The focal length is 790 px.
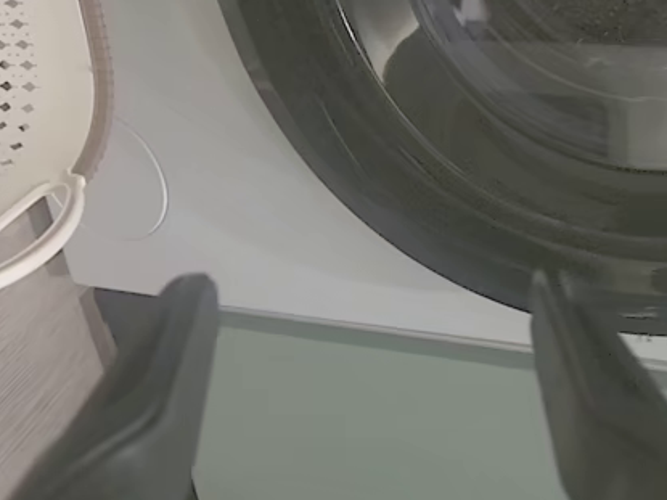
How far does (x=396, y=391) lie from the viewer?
0.632 metres

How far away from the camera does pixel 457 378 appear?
0.600 m

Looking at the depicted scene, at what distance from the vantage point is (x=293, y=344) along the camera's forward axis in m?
0.629

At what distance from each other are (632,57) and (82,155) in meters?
0.360

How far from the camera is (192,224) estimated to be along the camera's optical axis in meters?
0.596

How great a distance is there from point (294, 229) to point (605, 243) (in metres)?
0.216

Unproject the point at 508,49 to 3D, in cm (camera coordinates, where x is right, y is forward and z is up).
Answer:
(11.9, 52.8, 13.7)

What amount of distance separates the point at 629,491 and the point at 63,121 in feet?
1.617

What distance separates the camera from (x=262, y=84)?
0.476m

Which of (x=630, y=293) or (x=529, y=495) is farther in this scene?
(x=529, y=495)

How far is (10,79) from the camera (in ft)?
1.693

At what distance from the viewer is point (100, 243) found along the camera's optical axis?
63.6cm

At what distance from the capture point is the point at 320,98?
47.9 centimetres

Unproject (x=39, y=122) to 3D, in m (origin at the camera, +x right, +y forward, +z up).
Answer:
(-0.186, 0.517, 0.081)

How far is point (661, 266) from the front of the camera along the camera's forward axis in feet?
1.526

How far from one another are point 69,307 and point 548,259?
1.389 feet

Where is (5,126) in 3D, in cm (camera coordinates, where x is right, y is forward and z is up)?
(-20.9, 52.1, 8.0)

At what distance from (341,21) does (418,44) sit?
63 mm

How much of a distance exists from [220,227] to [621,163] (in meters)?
0.285
